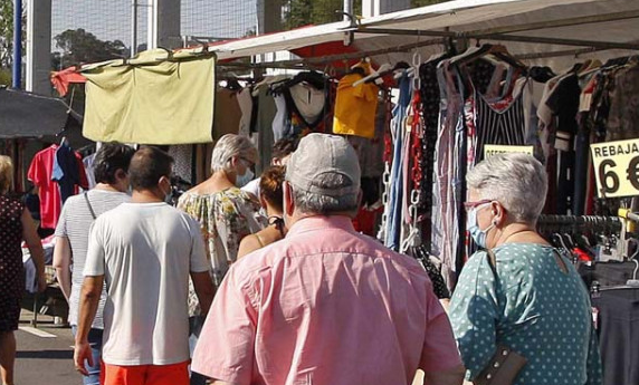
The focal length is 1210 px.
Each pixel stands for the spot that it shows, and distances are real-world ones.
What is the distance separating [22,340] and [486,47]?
695cm

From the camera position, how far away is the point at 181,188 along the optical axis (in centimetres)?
1068

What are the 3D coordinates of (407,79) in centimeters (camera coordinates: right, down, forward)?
(56, -72, 764)

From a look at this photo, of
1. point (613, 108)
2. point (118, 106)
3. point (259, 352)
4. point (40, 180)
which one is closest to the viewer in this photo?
point (259, 352)

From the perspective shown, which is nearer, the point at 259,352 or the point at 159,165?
the point at 259,352

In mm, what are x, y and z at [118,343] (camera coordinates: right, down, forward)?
(-958, 722, 5811)

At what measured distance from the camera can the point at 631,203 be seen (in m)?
6.90

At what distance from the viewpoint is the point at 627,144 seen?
5594mm

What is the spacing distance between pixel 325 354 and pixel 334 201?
0.44 m

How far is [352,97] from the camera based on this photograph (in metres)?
8.83

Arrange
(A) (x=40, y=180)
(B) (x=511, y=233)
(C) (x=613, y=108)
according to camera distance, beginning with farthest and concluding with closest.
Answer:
(A) (x=40, y=180)
(C) (x=613, y=108)
(B) (x=511, y=233)

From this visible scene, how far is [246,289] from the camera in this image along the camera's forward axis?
10.7 ft

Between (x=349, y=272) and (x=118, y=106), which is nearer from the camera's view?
(x=349, y=272)

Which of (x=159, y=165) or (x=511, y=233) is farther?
(x=159, y=165)

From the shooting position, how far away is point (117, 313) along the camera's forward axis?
5839 millimetres

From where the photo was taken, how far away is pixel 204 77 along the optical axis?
9.12 metres

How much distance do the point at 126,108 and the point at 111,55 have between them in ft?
32.2

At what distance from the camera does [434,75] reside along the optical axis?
24.5 feet

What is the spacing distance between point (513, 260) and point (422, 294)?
1.37 feet

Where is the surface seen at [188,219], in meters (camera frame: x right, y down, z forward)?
(-0.65, 0.13, 6.02)

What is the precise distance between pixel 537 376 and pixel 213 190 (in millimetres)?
3355

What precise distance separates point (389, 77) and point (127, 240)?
3.23 metres

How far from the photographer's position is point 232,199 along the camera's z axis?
6.72 m
